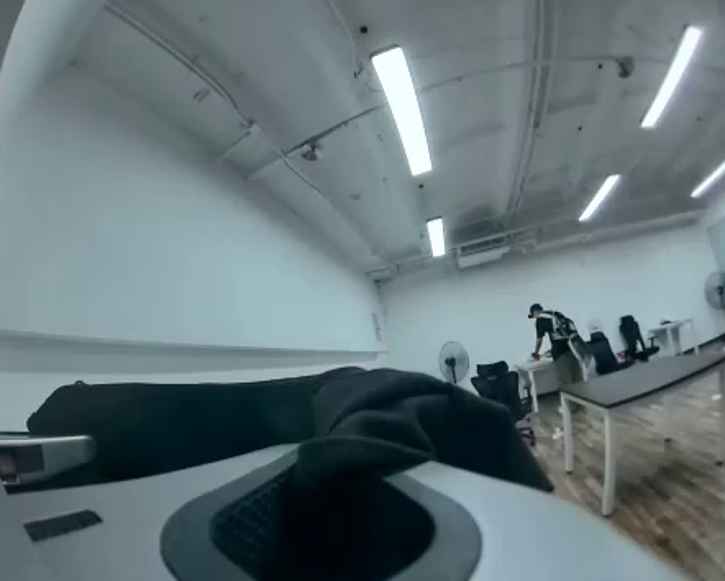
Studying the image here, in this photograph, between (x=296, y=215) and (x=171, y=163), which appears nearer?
(x=171, y=163)

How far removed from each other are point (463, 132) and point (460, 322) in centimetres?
329.2

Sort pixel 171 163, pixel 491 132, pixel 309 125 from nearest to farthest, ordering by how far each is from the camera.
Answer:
1. pixel 171 163
2. pixel 309 125
3. pixel 491 132

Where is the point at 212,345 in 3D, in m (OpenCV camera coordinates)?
(-0.915, 0.319, 1.310)

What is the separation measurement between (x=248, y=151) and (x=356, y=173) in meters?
1.239

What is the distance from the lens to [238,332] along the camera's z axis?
5.057 ft

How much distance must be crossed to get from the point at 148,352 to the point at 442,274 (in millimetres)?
4934

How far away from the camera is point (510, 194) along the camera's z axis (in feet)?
12.069

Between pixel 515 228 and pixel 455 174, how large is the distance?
1604 millimetres

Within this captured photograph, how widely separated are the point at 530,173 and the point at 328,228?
9.691ft

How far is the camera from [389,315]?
16.959 feet

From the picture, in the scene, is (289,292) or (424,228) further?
(424,228)

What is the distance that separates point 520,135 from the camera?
8.390 ft

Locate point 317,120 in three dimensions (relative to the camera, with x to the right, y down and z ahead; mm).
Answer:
(-348, -1499, 1978)

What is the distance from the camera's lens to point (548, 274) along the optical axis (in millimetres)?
4353

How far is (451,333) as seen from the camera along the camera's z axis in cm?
469.9

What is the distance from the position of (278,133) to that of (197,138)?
2.262ft

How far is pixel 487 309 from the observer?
459.4 centimetres

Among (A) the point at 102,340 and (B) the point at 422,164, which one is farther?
(B) the point at 422,164

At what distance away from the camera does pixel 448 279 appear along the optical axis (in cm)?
498.0

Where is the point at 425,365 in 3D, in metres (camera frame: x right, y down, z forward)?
(1.266, 1.435, 4.693)

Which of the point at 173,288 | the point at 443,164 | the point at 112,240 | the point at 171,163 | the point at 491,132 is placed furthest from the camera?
the point at 443,164

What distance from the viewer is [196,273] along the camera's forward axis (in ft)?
4.415
